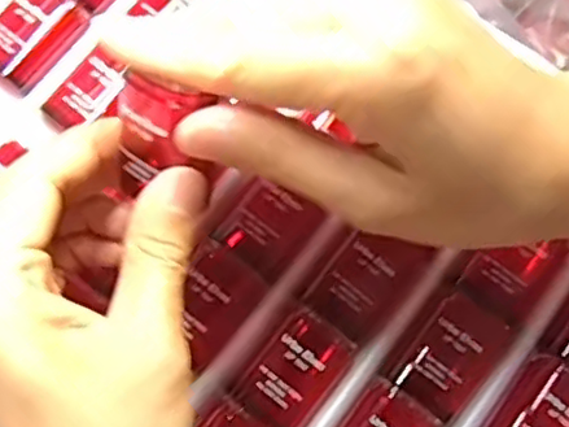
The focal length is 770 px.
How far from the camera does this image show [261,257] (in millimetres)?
291

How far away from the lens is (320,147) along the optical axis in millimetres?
201

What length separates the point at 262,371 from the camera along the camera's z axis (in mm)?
277

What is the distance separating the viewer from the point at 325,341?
28.3 cm

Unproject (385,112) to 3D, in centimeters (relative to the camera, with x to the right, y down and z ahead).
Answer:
(2.4, -2.4, 18.0)

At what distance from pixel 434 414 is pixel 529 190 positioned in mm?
111

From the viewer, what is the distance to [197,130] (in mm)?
198

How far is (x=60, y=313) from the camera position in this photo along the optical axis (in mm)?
198

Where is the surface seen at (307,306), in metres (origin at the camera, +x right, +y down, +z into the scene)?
(0.009, 0.034, 0.285)

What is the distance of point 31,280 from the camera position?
195mm

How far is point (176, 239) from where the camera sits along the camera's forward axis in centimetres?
21.0

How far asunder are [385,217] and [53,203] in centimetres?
9.0

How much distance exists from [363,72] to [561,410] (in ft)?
0.54

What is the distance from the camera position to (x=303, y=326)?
28.4 cm

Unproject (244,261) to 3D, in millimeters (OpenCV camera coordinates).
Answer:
(-15, 18, 290)
